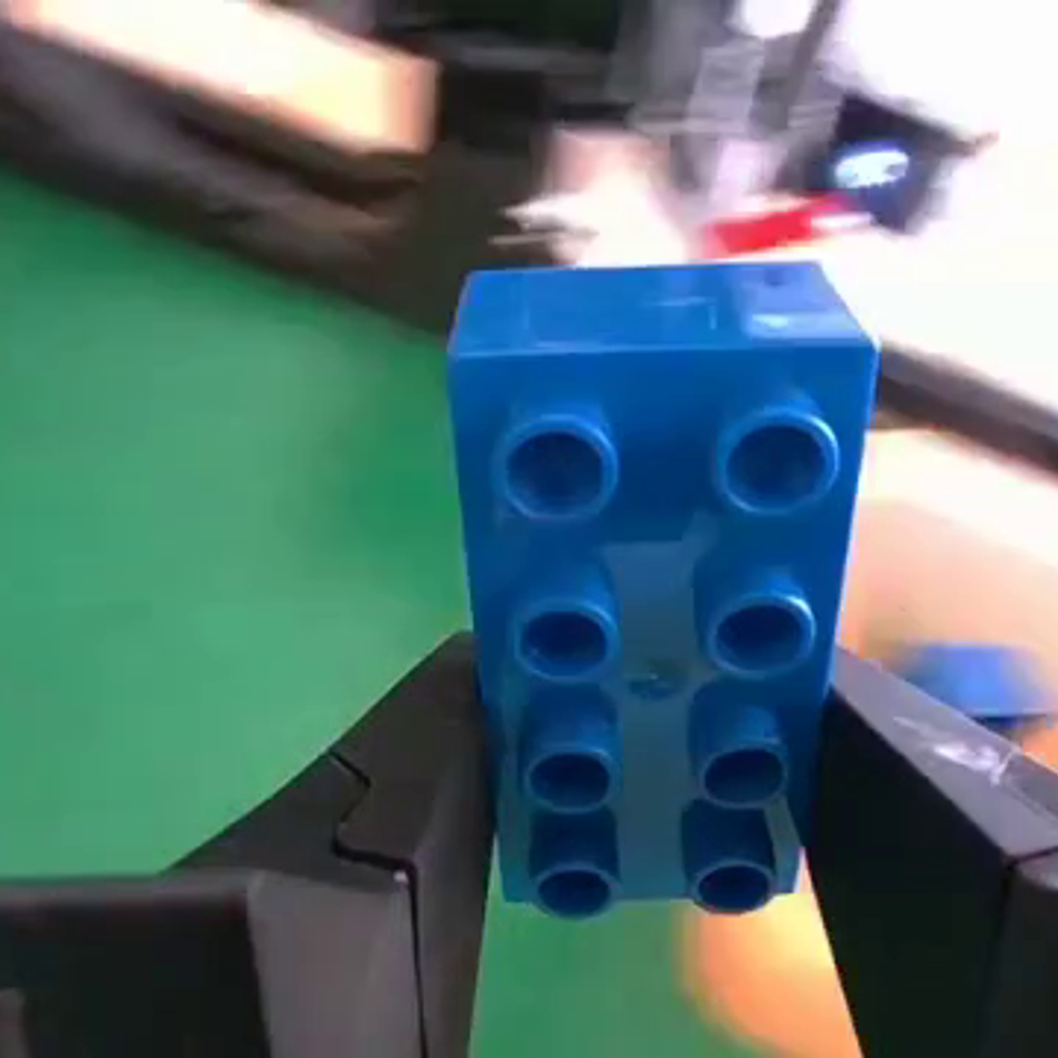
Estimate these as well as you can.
- Width of the blue block at (x=665, y=386) please.
- 30 millimeters
- What's the camera's distance to the blue block at (x=665, y=386)?
- 70 millimeters
